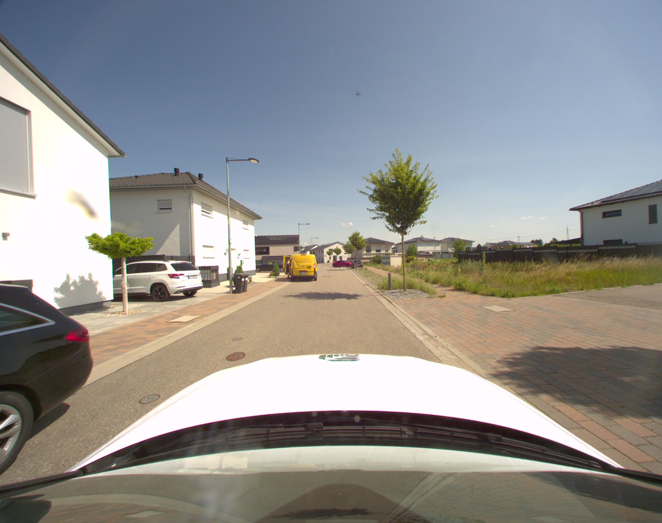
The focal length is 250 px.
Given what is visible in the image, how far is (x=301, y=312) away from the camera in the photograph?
24.3 ft

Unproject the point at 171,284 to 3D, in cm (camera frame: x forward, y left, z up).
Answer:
(951, 631, -94)

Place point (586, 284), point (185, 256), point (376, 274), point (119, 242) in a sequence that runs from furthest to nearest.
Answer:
point (376, 274), point (185, 256), point (586, 284), point (119, 242)

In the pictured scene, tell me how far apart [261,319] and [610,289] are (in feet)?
39.6

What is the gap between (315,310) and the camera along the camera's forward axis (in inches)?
300

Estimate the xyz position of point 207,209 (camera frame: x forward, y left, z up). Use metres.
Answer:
(16.24, 8.41, 3.31)

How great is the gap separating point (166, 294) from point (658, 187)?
40536 mm

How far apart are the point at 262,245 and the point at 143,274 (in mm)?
62286

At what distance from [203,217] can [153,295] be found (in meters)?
7.31

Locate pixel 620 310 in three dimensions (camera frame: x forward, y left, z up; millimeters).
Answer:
(5995, -6892, -1201)

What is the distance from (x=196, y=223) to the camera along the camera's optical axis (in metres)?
14.8

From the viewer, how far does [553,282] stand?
28.1 feet

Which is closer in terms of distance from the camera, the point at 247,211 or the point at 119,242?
the point at 119,242

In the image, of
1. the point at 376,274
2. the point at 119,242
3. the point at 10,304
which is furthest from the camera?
the point at 376,274

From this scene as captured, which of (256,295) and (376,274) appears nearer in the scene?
(256,295)

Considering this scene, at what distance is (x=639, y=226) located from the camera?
23.9 meters

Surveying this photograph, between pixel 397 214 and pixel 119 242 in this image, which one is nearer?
pixel 119 242

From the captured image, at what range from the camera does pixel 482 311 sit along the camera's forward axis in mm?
6732

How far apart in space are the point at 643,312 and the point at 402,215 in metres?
6.87

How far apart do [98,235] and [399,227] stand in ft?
33.1

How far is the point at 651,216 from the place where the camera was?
76.0 feet

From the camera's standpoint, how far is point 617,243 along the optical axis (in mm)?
25462

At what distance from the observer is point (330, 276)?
2378 cm
